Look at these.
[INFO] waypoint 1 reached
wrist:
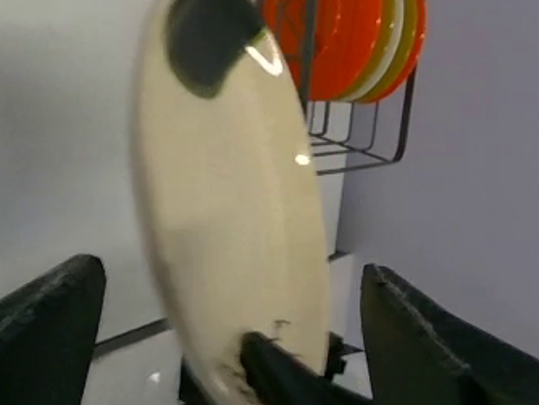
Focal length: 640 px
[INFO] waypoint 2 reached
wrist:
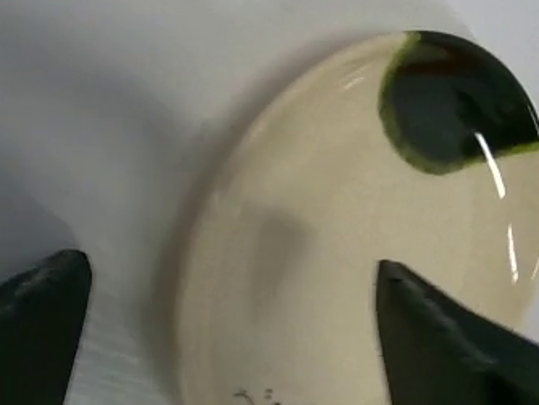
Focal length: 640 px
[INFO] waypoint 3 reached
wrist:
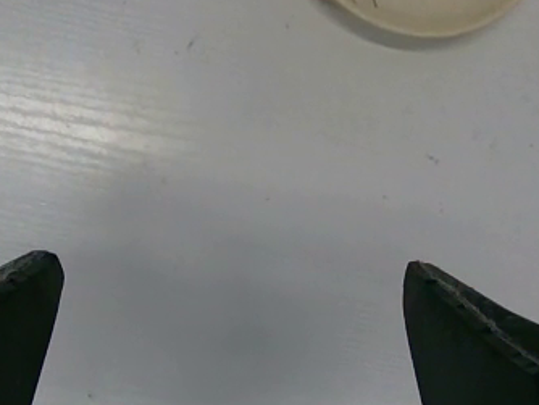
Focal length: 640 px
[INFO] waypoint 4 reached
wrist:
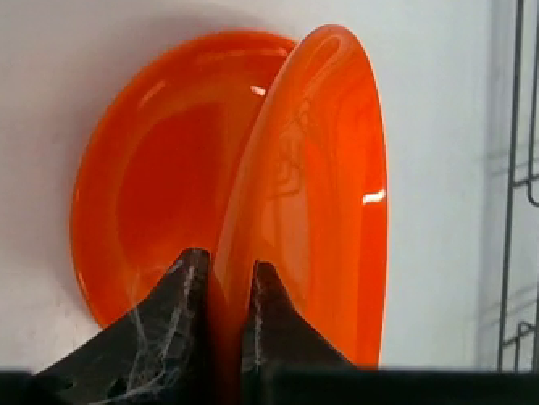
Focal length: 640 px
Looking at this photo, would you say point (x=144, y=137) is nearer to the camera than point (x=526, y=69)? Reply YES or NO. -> YES
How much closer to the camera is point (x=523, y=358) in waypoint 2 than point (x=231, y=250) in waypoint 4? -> 2.8cm
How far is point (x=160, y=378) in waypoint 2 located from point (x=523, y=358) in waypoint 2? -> ~10.8cm
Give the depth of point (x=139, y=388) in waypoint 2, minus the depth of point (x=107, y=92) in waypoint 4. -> -7.1cm
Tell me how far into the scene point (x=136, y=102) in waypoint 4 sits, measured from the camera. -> ~23.7cm
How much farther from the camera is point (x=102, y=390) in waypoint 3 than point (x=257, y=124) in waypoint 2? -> 14.4cm
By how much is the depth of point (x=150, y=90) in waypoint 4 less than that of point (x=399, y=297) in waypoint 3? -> 10.4cm
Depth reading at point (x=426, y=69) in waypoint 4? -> ~34.4cm
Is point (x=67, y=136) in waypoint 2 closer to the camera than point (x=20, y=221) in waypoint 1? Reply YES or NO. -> YES
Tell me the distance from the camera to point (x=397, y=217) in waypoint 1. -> ~88.4cm
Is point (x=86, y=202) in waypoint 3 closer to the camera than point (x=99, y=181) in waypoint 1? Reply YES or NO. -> YES
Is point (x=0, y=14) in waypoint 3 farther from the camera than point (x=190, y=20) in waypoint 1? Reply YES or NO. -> YES
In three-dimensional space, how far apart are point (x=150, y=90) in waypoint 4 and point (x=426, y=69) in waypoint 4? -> ~16.9cm
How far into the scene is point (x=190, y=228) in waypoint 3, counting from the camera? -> ~31.6cm
